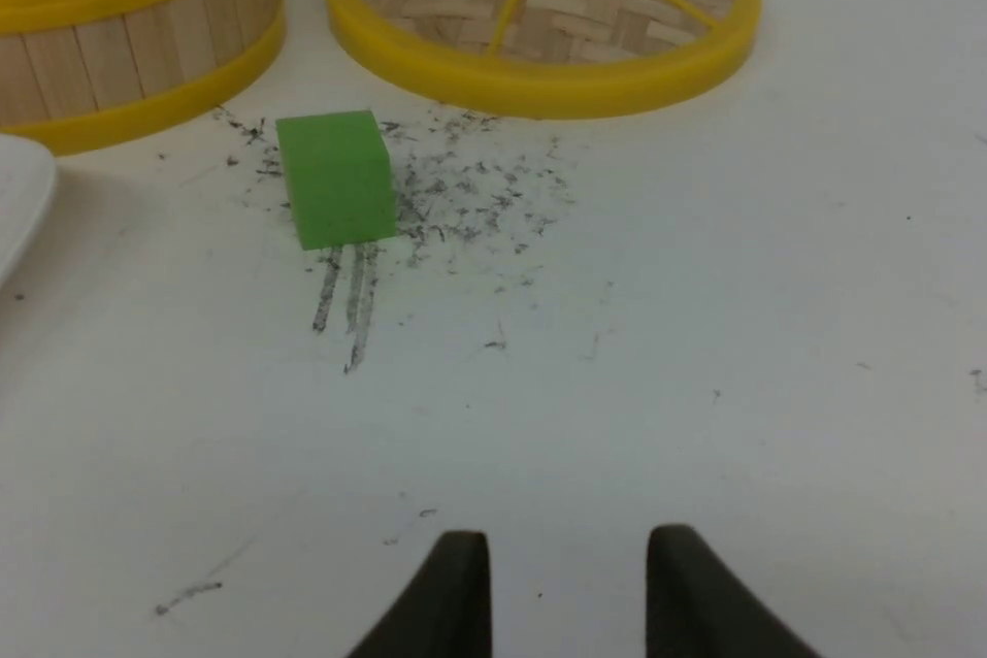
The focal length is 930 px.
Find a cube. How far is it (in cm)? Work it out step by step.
Position in the image: (333, 150)
Opposite edges: (328, 114), (347, 244)
Size in the image = √((347 - 328)² + (244 - 114)²) = 131 px
Physical size ≈ 4.7 cm
Depth = focal length × physical size / size in the image = 930 × 4.7 / 131 = 33.4 cm
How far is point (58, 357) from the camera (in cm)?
29.5
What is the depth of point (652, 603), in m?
0.11
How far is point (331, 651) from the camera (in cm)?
22.8
